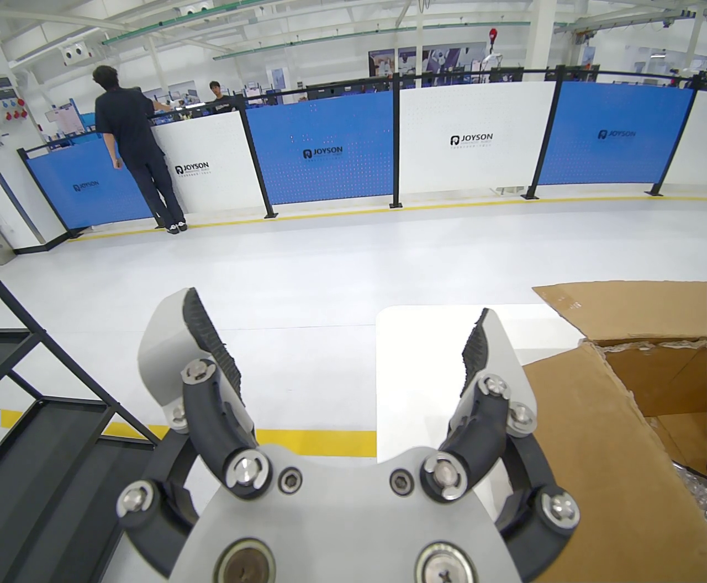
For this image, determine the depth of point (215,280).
1.97 m
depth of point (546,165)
2.49 m
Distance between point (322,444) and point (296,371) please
0.37 m
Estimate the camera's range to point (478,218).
2.37 m
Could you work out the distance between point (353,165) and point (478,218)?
1.27 m
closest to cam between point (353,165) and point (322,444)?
point (322,444)
